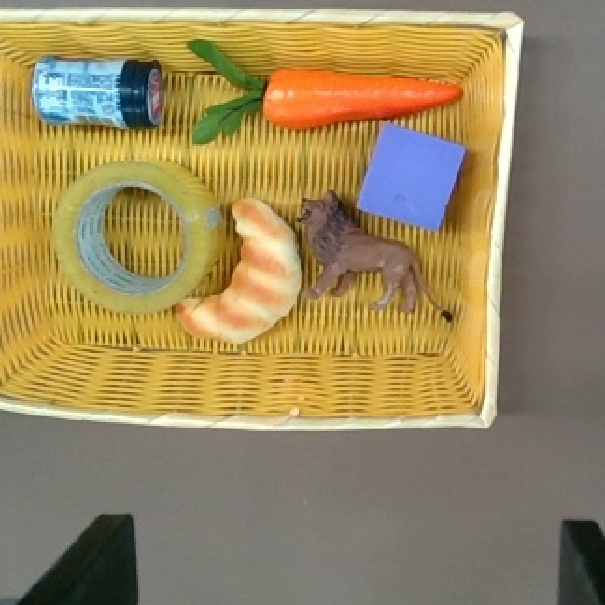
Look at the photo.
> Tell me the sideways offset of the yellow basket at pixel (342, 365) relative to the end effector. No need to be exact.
33mm left
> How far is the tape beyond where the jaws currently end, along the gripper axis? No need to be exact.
around 369mm
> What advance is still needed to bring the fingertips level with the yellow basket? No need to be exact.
around 407mm
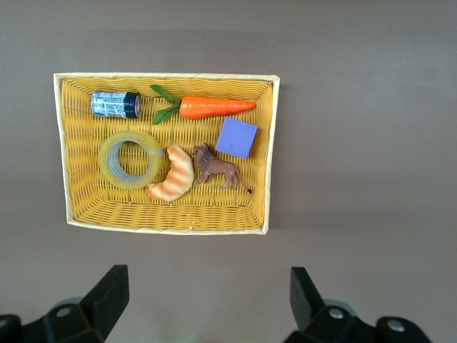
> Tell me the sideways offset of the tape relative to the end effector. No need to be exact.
211mm left
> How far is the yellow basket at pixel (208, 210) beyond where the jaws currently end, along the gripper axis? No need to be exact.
around 404mm
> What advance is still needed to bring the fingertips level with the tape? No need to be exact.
around 366mm
